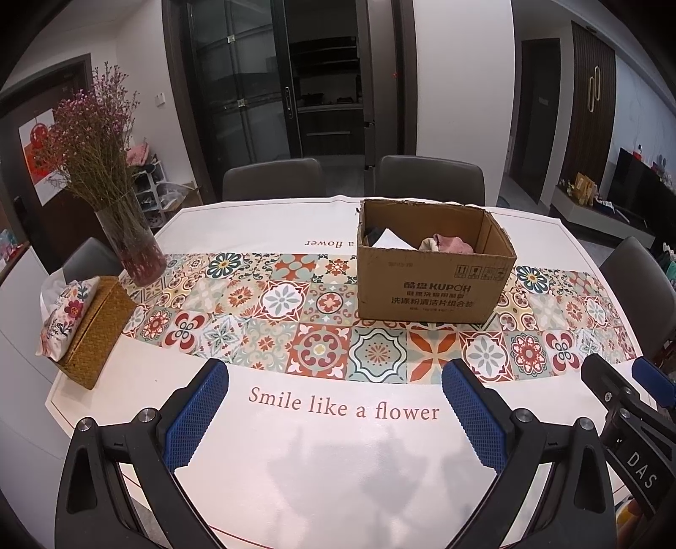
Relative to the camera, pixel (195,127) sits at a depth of 142.5cm.
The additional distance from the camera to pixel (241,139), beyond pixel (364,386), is 118.5cm.
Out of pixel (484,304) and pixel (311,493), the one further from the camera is pixel (484,304).
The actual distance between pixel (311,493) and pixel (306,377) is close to 17.6cm.
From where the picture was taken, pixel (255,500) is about 24.2cm away.
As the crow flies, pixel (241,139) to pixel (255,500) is 194.0cm.
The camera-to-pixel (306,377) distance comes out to 37.7cm.
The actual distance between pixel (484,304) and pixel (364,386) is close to 22.9cm.
